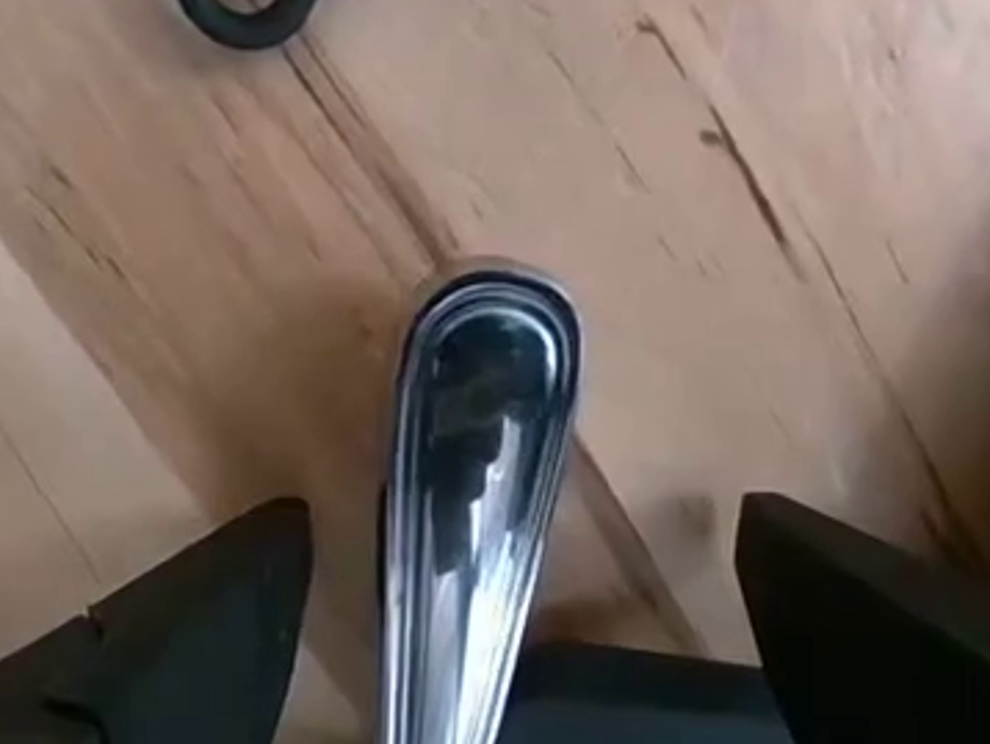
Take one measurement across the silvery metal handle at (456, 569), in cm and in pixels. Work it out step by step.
Actual size ≈ 1.8 cm
Edges: (386, 563), (534, 577)
Apparent size = √((534 - 386)² + (577 - 563)²) = 149 px
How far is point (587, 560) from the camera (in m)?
0.12
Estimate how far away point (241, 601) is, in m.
0.08
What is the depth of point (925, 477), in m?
0.12
